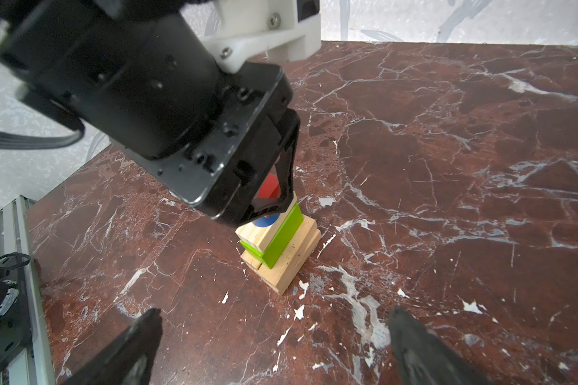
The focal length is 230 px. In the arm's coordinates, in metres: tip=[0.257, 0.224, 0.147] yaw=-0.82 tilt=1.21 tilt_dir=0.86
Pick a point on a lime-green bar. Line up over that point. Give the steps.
Lime-green bar: at (268, 257)
Spot straight below the gripper: (318, 362)
Offset right in the picture ≈ -0.029 m
Offset up in the picture ≈ 0.073 m
Picture right, in the arm's axes = (cos(yaw), sin(yaw)) = (cos(-0.82), sin(-0.82)) = (0.682, -0.731)
Picture up, in the arm's axes = (-sin(yaw), cos(yaw)) = (0.731, 0.682)
Move = offset right × picture right + offset up × picture up = -0.029 × (0.682, -0.731) + 0.073 × (0.731, 0.682) = (0.034, 0.071) m
Goal = tip + move = (0.257, 0.224) + (0.034, 0.071) = (0.291, 0.295) m
Distance to move = √(0.034² + 0.071²) = 0.079 m
Lined up already (within 0.02 m)? 0.079 ≥ 0.02, so no
